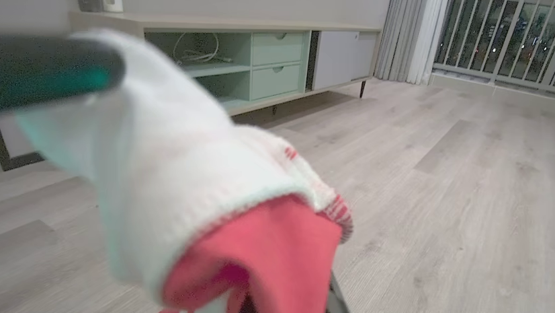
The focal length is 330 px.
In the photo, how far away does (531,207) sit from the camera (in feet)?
4.367

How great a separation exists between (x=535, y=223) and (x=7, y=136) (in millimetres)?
1977

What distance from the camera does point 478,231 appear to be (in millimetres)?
1129

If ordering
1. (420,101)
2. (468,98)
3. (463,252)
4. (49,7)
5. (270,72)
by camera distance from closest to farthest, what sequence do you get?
(463,252)
(49,7)
(270,72)
(420,101)
(468,98)

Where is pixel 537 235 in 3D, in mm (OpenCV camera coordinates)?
(926, 281, 1132)

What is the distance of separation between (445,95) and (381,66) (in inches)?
30.93

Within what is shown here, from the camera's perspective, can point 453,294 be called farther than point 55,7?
No

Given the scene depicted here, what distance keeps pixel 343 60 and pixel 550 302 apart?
6.057ft

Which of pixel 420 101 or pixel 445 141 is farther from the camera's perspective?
pixel 420 101

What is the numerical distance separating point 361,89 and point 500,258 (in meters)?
2.219

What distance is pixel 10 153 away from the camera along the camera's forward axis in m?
1.274

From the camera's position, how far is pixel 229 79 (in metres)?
1.732

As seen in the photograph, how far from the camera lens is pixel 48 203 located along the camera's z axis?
1.105 meters

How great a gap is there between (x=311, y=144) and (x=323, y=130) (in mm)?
280

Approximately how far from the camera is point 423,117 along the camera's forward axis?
251.5cm

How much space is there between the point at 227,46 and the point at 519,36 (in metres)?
3.446

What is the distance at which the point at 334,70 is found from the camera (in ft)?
7.490

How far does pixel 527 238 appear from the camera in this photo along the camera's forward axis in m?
1.110

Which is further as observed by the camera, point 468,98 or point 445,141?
point 468,98

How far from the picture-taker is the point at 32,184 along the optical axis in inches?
47.90

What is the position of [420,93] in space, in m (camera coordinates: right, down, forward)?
(1.438, -0.623, 3.382)

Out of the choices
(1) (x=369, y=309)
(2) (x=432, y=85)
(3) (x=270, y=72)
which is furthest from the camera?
(2) (x=432, y=85)

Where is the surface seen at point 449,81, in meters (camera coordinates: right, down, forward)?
(1.947, -0.833, 3.803)
